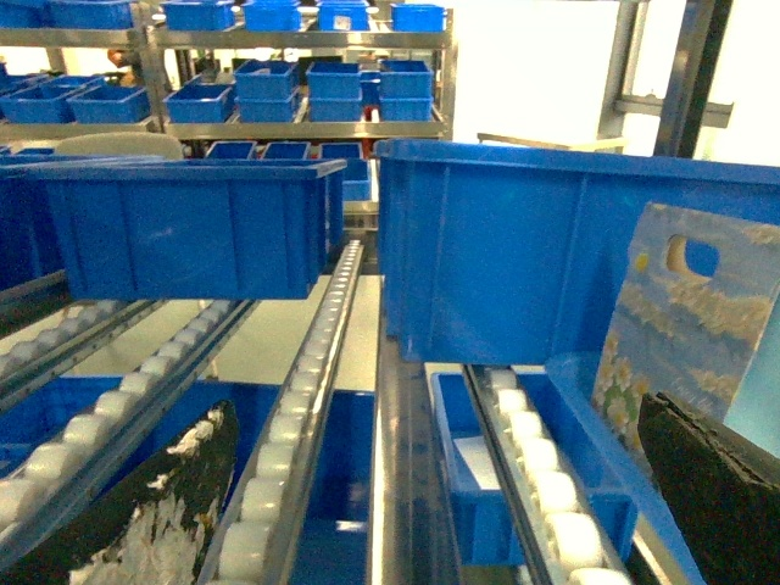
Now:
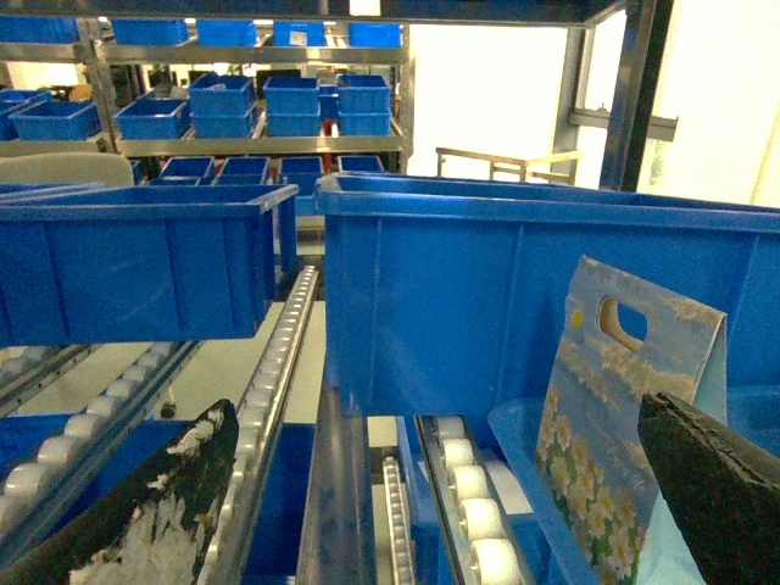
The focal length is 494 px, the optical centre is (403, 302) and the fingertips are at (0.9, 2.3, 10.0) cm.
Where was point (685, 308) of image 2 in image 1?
[762, 233]
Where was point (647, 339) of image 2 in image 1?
[719, 269]
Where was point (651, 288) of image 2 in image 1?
[724, 221]
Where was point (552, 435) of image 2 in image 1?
[610, 379]
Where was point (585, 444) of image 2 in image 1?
[647, 380]
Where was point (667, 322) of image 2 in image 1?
[741, 249]
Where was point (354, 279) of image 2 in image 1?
[418, 225]
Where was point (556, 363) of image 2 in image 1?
[617, 309]
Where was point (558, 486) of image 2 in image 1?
[616, 426]
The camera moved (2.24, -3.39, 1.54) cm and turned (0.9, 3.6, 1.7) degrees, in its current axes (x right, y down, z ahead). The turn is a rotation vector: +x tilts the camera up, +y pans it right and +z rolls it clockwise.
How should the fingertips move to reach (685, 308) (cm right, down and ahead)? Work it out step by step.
Match in image 1: (762, 233)
Lens distortion: small
Corrected for the turn = (762, 233) rotated by (-0.9, -3.6, -1.7) degrees = (714, 234)
Parallax in y = 234 − 308 = -74 px
Pixels from centre = 234 − 302 = -68 px
Depth = (focal length × move down − pixels from centre × move ahead) / parallax = (494 × (-3.39) − (-68) × 1.54) / (-74) = (-1674.66 − (-104.72)) / (-74) = -1569.94 / (-74) = 21.2 cm
Right of the camera = (x − centre x) × depth / focal length = (685 − 403) × 21.2 / 494 = 12.1 cm
Down from the camera = (y − centre y) × depth / focal length = (308 − 302) × 21.2 / 494 = 0.3 cm
From the fingertips = (right, down, depth) − fingertips = (12.1, 0.3, 21.2) − (0.9, 2.3, 10.0) = (11.2, -2.0, 11.2) cm
Between the fingers? no
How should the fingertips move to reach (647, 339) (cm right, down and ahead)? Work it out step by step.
Match in image 1: (719, 269)
Lens distortion: small
Corrected for the turn = (719, 269) rotated by (-0.9, -3.6, -1.7) degrees = (676, 269)
Parallax in y = 269 − 339 = -70 px
Pixels from centre = 269 − 302 = -33 px
Depth = (focal length × move down − pixels from centre × move ahead) / parallax = (494 × (-3.39) − (-33) × 1.54) / (-70) = (-1674.66 − (-50.82)) / (-70) = -1623.84 / (-70) = 23.2 cm
Right of the camera = (x − centre x) × depth / focal length = (647 − 403) × 23.2 / 494 = 11.5 cm
Down from the camera = (y − centre y) × depth / focal length = (339 − 302) × 23.2 / 494 = 1.7 cm
From the fingertips = (right, down, depth) − fingertips = (11.5, 1.7, 23.2) − (0.9, 2.3, 10.0) = (10.6, -0.6, 13.2) cm
Between the fingers? no
